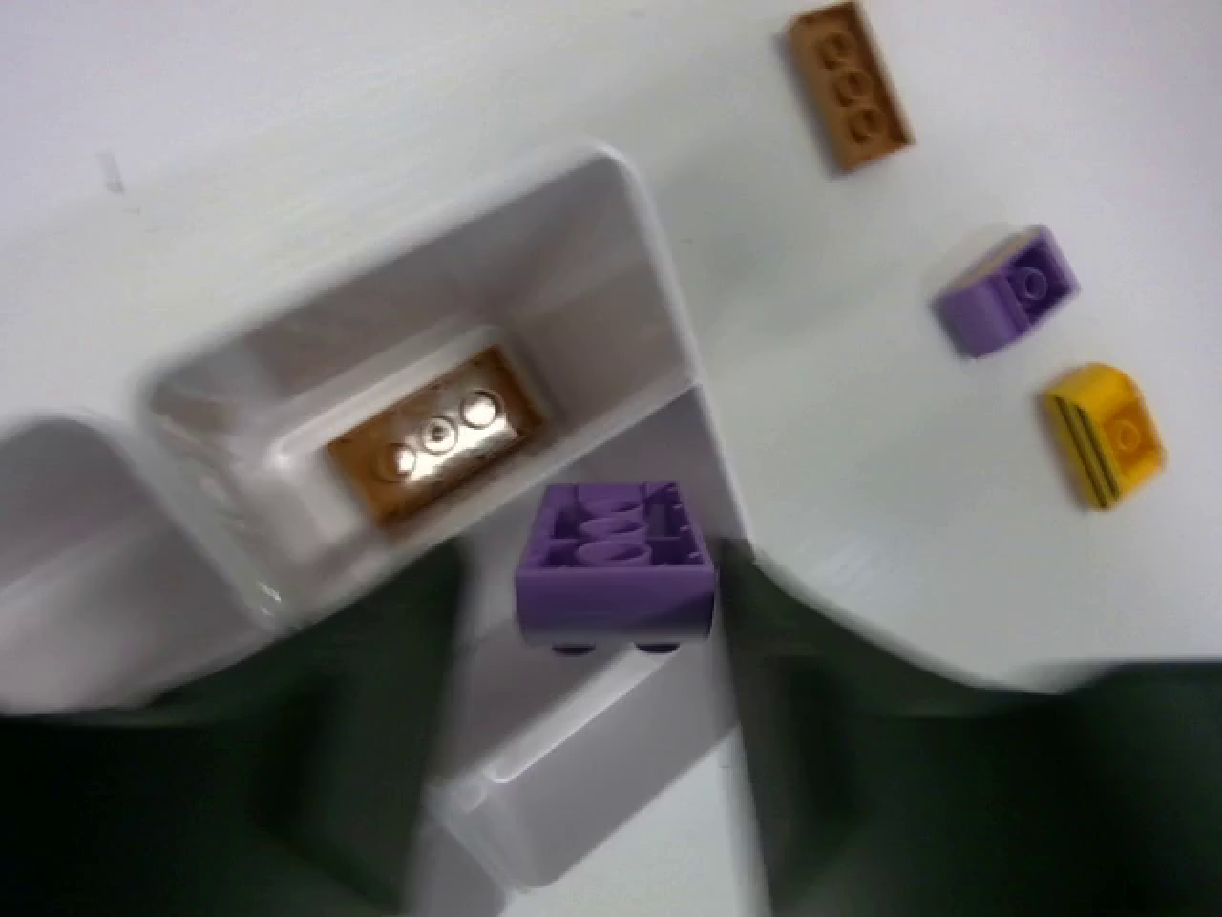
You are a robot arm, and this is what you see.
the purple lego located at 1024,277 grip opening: 3.4 centimetres
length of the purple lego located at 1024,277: 5.7 centimetres
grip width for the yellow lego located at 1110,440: 4.0 centimetres
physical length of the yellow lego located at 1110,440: 5.9 centimetres
